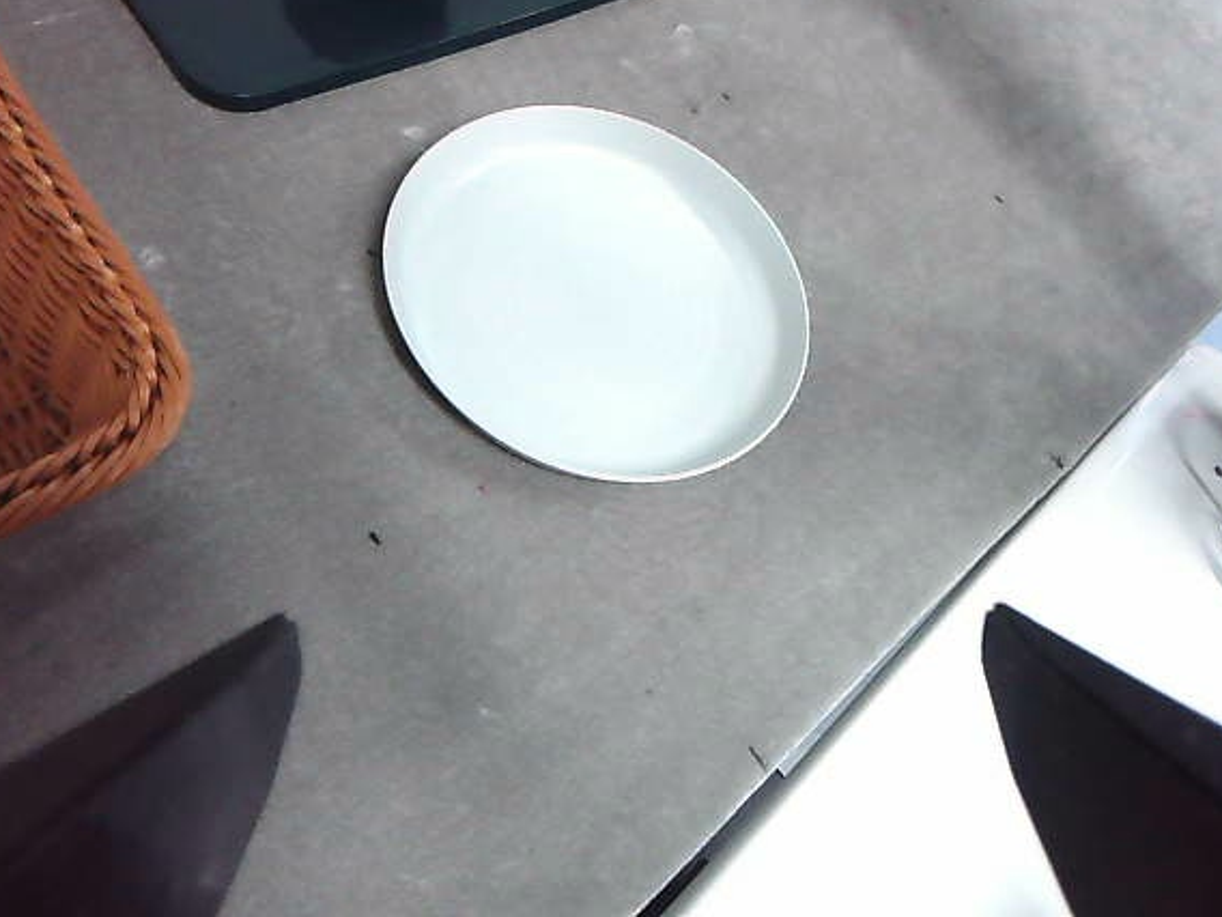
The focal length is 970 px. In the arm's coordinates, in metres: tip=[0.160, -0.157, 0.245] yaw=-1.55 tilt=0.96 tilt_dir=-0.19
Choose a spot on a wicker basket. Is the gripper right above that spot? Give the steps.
Wicker basket: pixel (61, 356)
Spot straight below the gripper: (443, 880)
Offset right in the picture ≈ -0.140 m
Offset up in the picture ≈ 0.140 m
Picture right, in the arm's axes = (cos(yaw), sin(yaw)) = (cos(-1.55), sin(-1.55)) = (0.021, -1.000)
Picture up, in the arm's axes = (-sin(yaw), cos(yaw)) = (1.000, 0.021)
Move = offset right * picture right + offset up * picture up = -0.140 * (0.021, -1.000) + 0.140 * (1.000, 0.021) = (0.137, 0.143) m
Target = tip + move = (0.160, -0.157) + (0.137, 0.143) = (0.297, -0.014) m
Distance to move = sqrt(0.137^2 + 0.143^2) = 0.198 m
Lined up (within 0.02 m)? 0.198 >= 0.02, so no
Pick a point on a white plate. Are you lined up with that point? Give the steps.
White plate: pixel (597, 293)
Spot straight below the gripper: (443, 880)
Offset right in the picture ≈ 0.041 m
Offset up in the picture ≈ 0.229 m
Picture right, in the arm's axes = (cos(yaw), sin(yaw)) = (cos(-1.55), sin(-1.55)) = (0.021, -1.000)
Picture up, in the arm's axes = (-sin(yaw), cos(yaw)) = (1.000, 0.021)
Move = offset right * picture right + offset up * picture up = 0.041 * (0.021, -1.000) + 0.229 * (1.000, 0.021) = (0.230, -0.036) m
Target = tip + move = (0.160, -0.157) + (0.230, -0.036) = (0.390, -0.193) m
Distance to move = sqrt(0.230^2 + (-0.036)^2) = 0.233 m
Lined up (within 0.02 m)? 0.233 >= 0.02, so no
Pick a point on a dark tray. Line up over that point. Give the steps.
Dark tray: pixel (263, 18)
Spot straight below the gripper: (443, 880)
Offset right in the picture ≈ -0.116 m
Offset up in the picture ≈ 0.333 m
Picture right, in the arm's axes = (cos(yaw), sin(yaw)) = (cos(-1.55), sin(-1.55)) = (0.021, -1.000)
Picture up, in the arm's axes = (-sin(yaw), cos(yaw)) = (1.000, 0.021)
Move = offset right * picture right + offset up * picture up = -0.116 * (0.021, -1.000) + 0.333 * (1.000, 0.021) = (0.331, 0.123) m
Target = tip + move = (0.160, -0.157) + (0.331, 0.123) = (0.491, -0.034) m
Distance to move = sqrt(0.331^2 + 0.123^2) = 0.353 m
Lined up before moving (within 0.02 m)? 0.353 >= 0.02, so no
